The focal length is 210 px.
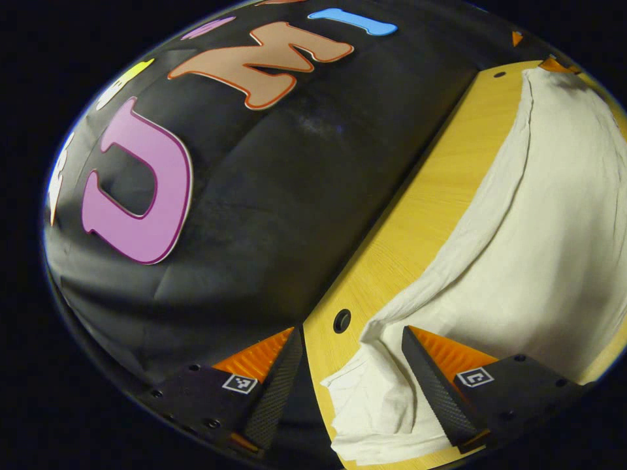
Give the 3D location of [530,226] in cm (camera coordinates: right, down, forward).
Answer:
(19.0, -1.0, 11.0)

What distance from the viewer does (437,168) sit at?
320 millimetres

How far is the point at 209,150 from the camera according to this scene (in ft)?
0.891

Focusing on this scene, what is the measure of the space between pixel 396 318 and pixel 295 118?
0.355 m

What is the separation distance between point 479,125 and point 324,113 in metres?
0.296

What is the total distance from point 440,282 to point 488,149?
25.1 centimetres

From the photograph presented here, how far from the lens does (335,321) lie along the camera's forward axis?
1.146ft

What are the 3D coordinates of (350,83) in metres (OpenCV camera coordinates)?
(0.051, -0.325, 0.291)

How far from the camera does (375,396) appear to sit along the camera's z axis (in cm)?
16.1

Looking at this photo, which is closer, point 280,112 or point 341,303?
point 280,112

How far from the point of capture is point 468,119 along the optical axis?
291 millimetres

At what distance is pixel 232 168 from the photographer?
29.0 cm

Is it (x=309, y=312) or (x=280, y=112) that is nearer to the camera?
(x=280, y=112)

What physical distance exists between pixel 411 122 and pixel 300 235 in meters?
0.344

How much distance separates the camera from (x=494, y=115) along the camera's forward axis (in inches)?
8.47

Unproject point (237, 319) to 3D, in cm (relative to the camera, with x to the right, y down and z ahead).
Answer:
(-16.0, 18.8, 37.1)

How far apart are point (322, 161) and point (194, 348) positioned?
1.596 ft

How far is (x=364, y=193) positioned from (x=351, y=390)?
0.363 metres

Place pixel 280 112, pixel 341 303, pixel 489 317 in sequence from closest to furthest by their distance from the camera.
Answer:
1. pixel 489 317
2. pixel 280 112
3. pixel 341 303

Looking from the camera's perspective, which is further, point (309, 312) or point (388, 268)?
point (309, 312)

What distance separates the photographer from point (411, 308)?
0.194 m

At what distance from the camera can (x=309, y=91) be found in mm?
280

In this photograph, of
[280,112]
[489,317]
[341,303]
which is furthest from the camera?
[341,303]
